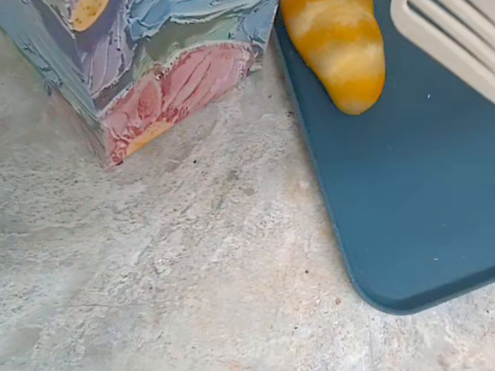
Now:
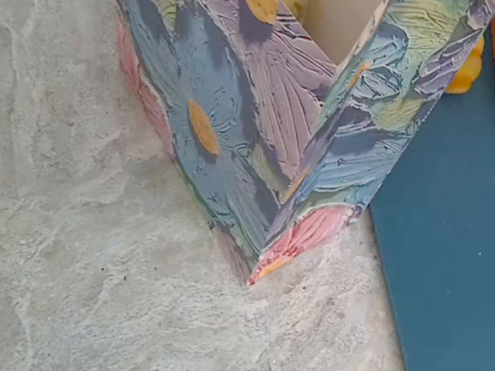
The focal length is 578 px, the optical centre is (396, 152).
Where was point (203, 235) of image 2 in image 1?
[40, 104]
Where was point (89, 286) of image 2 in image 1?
out of view
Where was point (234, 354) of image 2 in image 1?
[102, 257]
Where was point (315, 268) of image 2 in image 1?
[208, 135]
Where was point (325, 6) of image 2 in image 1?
out of view
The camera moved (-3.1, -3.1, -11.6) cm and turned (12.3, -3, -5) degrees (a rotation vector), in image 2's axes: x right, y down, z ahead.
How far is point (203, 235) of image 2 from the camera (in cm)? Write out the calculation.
Same point in image 1: (40, 104)
Lens distortion: small, but non-square pixels can throw off triangulation
Depth by eye ≈ 44.6 cm
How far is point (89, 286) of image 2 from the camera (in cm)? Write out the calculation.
Same point in image 1: out of view, so can't triangulate
Depth by eye ≈ 40.5 cm
